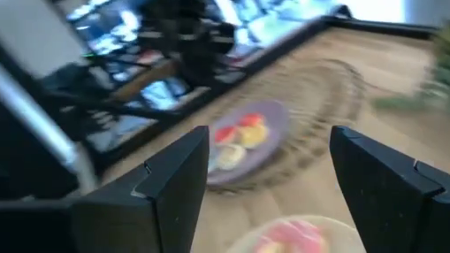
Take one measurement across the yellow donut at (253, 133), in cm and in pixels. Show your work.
Real size: about 4.8 cm
Opposite edges: (239, 138), (267, 135)
Size in the image = sqrt((267 - 239)^2 + (138 - 135)^2) = 28 px
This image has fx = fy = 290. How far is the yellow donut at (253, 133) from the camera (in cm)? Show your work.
Distance from the camera = focal length * real size / size in the image = 290 * 4.8 / 28 = 49.7 cm
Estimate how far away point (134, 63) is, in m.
2.06
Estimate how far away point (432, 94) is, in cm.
35.4
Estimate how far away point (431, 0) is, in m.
2.48
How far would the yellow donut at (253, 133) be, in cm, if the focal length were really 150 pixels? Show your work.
Distance from the camera = focal length * real size / size in the image = 150 * 4.8 / 28 = 25.7 cm
